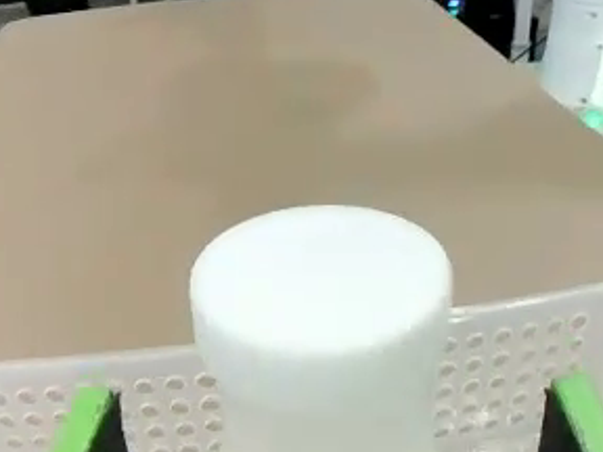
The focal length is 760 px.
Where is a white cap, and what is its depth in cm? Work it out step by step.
Location: (319, 302)
Edges: (192, 302), (449, 314)
Size in the image = sqrt((449 - 192)^2 + (314 - 302)^2) = 257 px
Physical size ≈ 4.8 cm
Depth = focal length * physical size / size in the image = 760 * 4.8 / 257 = 14.2 cm
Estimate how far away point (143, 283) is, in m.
0.442
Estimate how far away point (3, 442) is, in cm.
27.2
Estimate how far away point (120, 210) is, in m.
0.522
